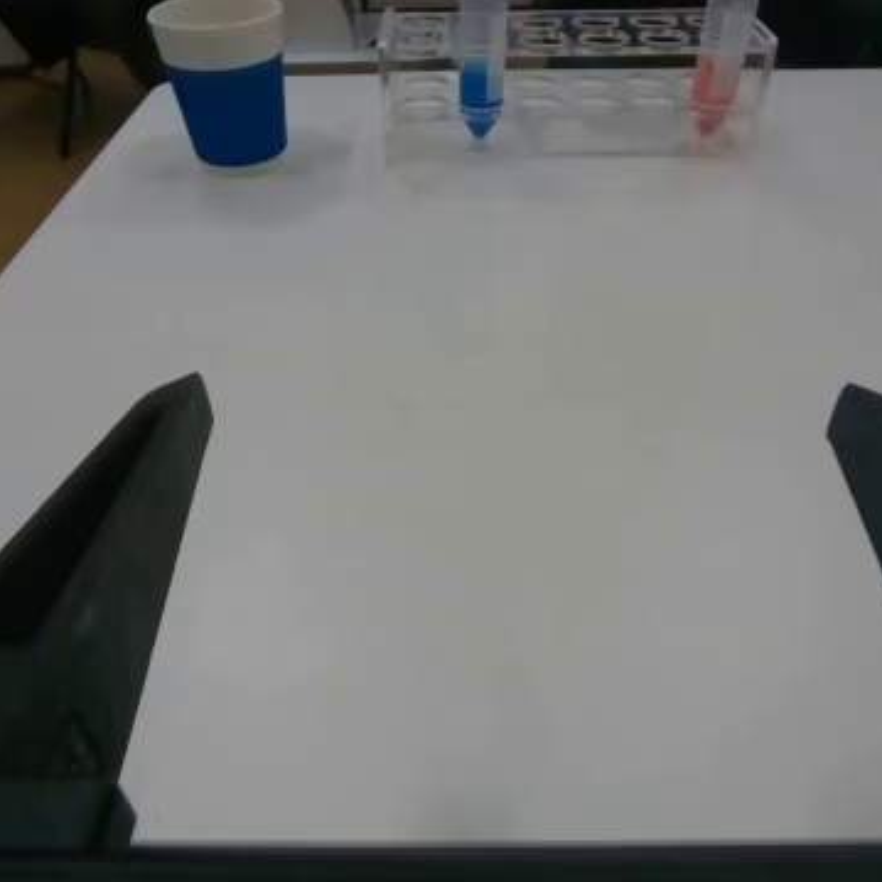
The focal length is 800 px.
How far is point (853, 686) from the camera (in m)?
0.240
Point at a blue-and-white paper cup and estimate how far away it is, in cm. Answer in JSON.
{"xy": [214, 79], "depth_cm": 45.5}
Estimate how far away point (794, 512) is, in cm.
29.1
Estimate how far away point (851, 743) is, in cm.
22.7
